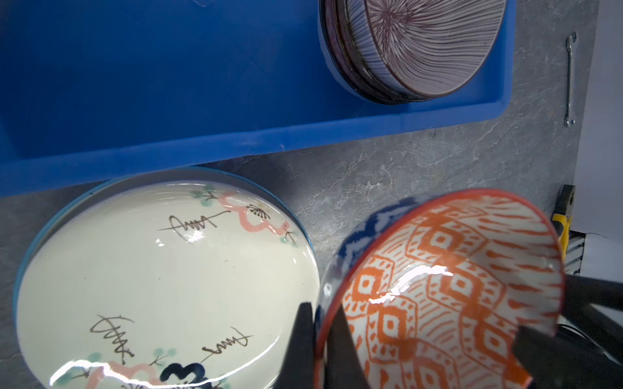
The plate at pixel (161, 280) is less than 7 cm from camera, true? no
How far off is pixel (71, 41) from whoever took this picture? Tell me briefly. Approximately 14.9 cm.
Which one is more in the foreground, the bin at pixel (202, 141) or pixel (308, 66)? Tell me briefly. The bin at pixel (202, 141), I think.
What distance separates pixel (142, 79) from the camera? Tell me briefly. Roughly 16.5 cm from the viewpoint.
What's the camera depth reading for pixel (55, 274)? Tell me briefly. Close to 13.7 cm.
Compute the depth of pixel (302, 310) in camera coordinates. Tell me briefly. That's 8.5 cm.
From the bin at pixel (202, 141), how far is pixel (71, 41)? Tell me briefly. Around 14.1 cm, point to point.
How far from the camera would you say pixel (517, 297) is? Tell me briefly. I'd estimate 10.9 cm.
